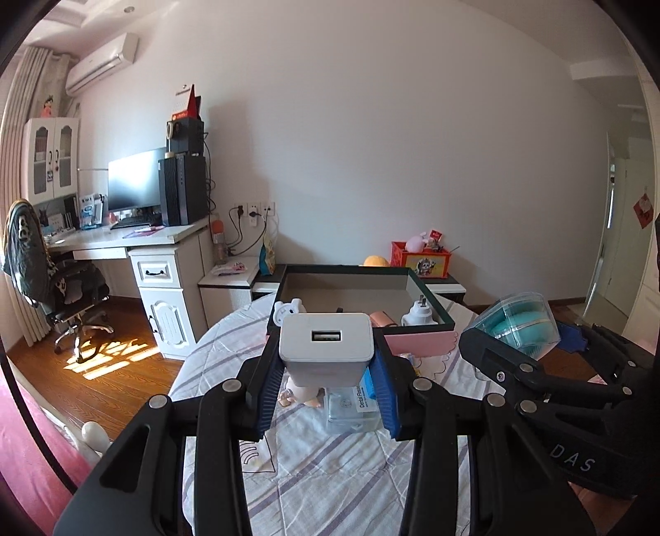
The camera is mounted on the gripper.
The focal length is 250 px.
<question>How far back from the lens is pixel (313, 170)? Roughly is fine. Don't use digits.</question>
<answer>One hundred forty centimetres</answer>
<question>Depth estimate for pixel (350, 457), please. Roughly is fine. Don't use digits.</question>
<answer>Twenty centimetres</answer>
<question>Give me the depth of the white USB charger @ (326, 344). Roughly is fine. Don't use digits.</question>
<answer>Ten centimetres</answer>
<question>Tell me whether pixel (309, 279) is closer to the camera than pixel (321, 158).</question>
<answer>Yep</answer>
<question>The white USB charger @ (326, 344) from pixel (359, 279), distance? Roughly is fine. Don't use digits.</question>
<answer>Forty-seven centimetres</answer>
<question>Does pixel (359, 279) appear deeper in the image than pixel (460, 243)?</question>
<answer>Nope</answer>
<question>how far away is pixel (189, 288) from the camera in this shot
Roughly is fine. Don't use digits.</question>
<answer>One hundred thirteen centimetres</answer>
